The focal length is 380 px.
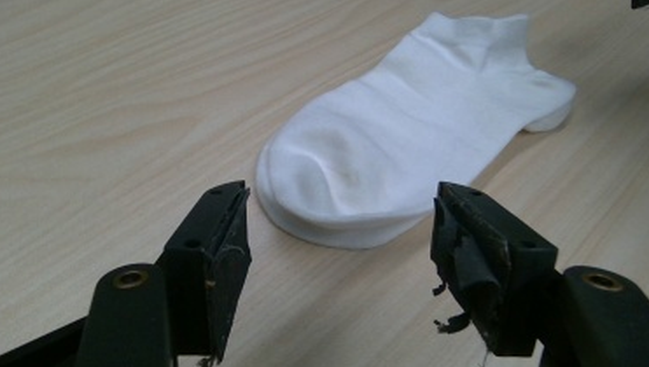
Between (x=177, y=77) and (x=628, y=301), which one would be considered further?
(x=177, y=77)

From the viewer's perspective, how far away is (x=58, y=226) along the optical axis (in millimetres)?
143

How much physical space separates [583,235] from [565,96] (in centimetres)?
8.0

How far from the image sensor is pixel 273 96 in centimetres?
19.9

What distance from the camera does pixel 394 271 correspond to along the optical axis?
0.494ft

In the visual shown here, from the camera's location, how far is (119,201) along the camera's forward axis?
6.01 inches

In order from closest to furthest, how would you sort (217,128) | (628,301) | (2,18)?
1. (628,301)
2. (217,128)
3. (2,18)

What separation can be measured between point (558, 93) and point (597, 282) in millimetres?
177

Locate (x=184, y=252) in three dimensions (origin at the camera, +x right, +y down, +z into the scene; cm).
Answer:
(-2.6, 1.3, 6.8)

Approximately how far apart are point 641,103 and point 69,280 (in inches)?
12.29

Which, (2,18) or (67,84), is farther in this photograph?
(2,18)

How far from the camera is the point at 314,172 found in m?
0.160

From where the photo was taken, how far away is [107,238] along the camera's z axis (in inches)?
5.62

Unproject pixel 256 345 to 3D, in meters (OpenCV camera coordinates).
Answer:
(-0.024, 0.056, 0.128)

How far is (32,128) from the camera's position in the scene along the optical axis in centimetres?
16.8

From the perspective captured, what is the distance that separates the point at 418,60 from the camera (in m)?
0.209

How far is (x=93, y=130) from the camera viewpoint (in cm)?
17.2

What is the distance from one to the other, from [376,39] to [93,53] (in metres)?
0.164

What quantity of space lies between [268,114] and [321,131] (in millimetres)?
35

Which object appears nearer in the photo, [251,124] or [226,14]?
[251,124]

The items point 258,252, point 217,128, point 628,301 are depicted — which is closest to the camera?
point 628,301

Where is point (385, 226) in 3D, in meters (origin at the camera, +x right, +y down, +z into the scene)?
(0.025, 0.018, 0.157)

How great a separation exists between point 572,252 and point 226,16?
226 millimetres
